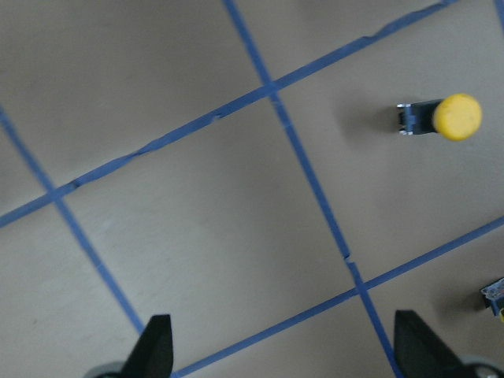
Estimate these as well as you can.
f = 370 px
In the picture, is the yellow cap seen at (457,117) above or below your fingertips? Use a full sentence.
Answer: In the picture, the yellow cap seen at (457,117) is above the fingertips.
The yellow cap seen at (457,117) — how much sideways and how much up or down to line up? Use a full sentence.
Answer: The end effector points straight at the yellow cap seen at (457,117) after shifting 175 mm to the right and 103 mm up.
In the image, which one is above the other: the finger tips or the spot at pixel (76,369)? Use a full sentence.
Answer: The finger tips appear above the spot at pixel (76,369) in the image.
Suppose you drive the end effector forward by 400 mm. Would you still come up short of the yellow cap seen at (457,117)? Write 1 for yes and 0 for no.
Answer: 0
